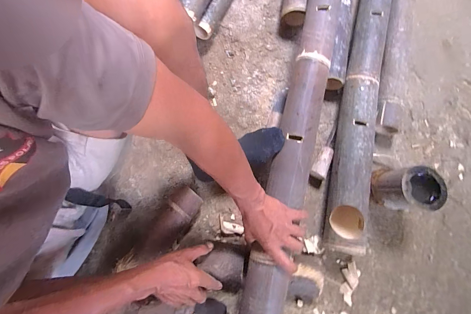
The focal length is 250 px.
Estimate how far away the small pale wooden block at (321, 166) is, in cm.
65.6
